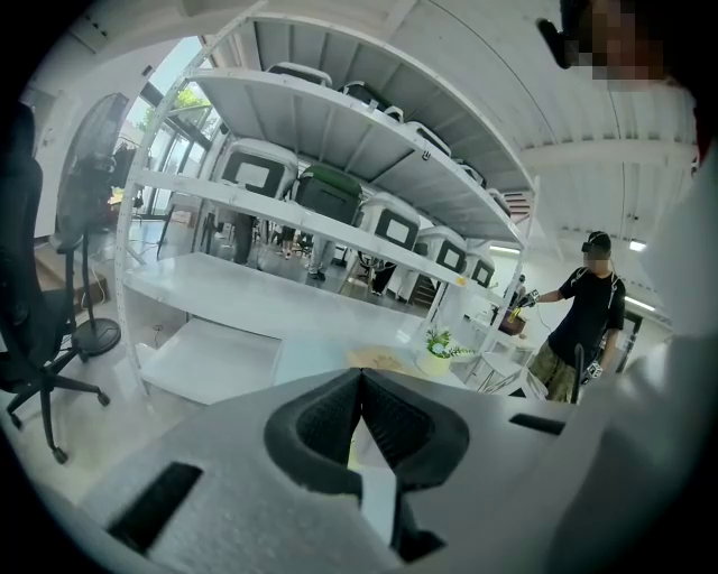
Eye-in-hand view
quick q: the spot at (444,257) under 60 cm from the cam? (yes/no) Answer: No.
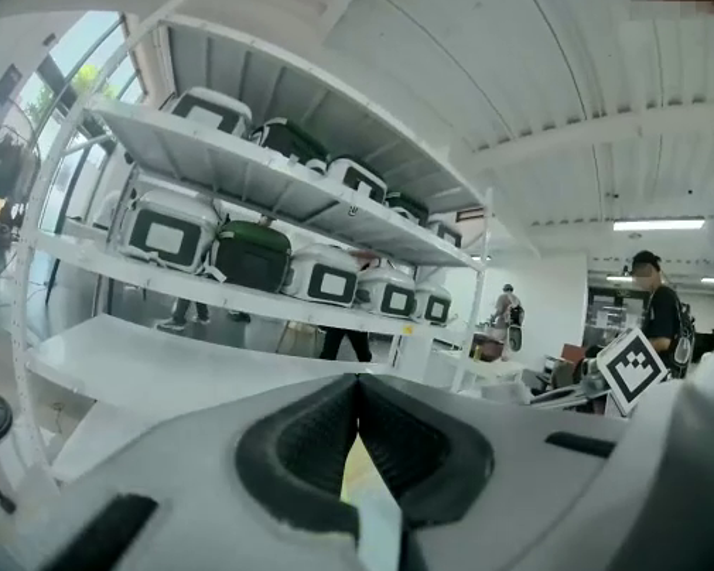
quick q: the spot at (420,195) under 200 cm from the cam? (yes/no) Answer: Yes.
